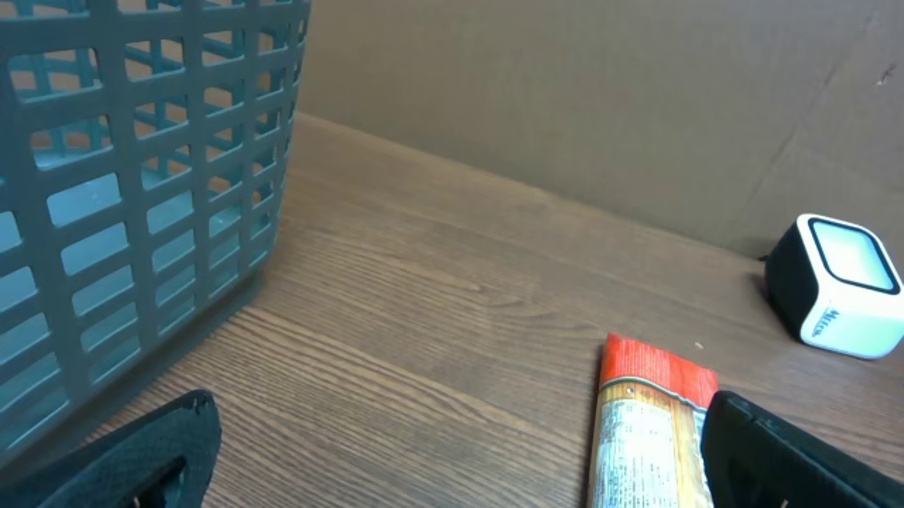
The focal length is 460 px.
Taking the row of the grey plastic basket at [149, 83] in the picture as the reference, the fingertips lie below it.
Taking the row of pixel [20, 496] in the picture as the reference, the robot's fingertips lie above it.
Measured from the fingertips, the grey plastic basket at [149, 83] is 0.167 meters away.
